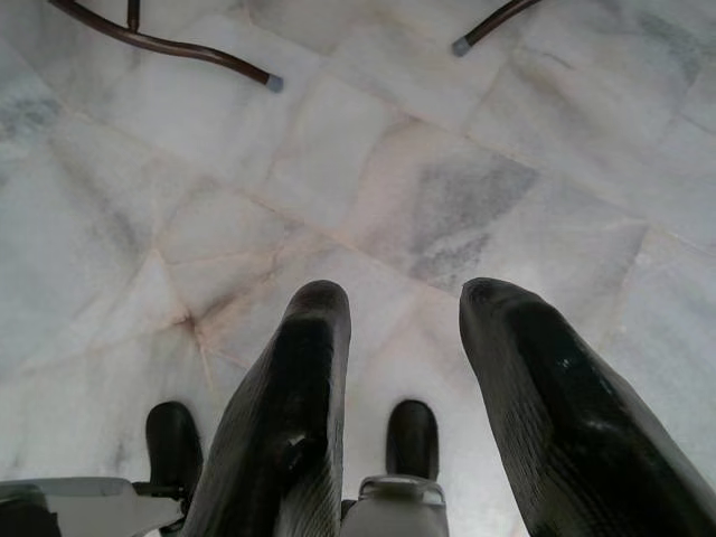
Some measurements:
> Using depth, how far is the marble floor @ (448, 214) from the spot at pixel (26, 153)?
Approx. 76.9 cm
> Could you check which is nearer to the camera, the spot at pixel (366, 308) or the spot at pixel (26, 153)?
The spot at pixel (366, 308)
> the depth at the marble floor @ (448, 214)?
Approx. 72.1 cm
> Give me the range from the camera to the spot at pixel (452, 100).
Approx. 77.1 cm
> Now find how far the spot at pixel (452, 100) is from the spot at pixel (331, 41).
Approx. 25.2 cm
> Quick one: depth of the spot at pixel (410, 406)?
Approx. 64.2 cm
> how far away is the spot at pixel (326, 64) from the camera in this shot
Approx. 81.3 cm
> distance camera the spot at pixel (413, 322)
Approx. 68.2 cm
